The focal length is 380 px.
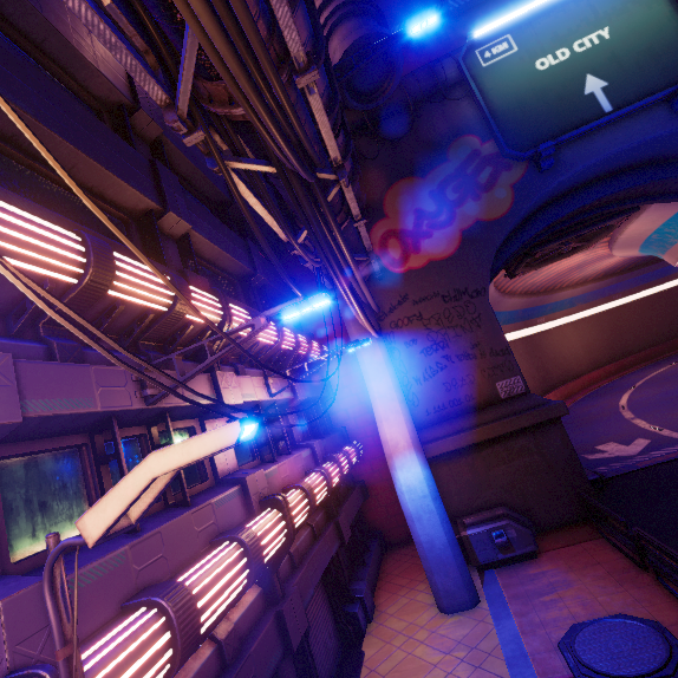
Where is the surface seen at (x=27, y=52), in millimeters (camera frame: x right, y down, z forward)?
(-6061, -5579, 7161)

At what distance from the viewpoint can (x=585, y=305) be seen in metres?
48.4

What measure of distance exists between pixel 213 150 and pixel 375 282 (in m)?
10.8

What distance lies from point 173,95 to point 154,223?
12.1 ft

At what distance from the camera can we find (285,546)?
24.3 ft

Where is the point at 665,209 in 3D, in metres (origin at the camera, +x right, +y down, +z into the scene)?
(17.25, -6.86, 20.48)

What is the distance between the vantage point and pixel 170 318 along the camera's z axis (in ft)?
22.2

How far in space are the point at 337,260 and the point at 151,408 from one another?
4268 mm

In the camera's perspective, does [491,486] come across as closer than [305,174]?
No

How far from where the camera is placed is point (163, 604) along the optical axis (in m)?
4.09

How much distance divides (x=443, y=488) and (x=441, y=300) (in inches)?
284

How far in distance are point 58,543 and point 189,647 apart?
233cm

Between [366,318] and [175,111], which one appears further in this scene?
[366,318]

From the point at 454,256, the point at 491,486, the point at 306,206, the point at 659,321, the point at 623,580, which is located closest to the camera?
the point at 306,206

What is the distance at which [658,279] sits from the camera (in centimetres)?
5100

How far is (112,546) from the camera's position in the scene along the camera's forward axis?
14.8 feet

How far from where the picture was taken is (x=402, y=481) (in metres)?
11.3

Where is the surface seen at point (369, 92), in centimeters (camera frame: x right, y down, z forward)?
(114, -948, 1454)

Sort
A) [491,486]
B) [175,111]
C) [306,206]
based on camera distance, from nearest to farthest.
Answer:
[175,111], [306,206], [491,486]

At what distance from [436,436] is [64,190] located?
43.6 ft

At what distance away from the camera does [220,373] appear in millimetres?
8072

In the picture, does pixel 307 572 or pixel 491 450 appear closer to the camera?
pixel 307 572

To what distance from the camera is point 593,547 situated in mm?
11339
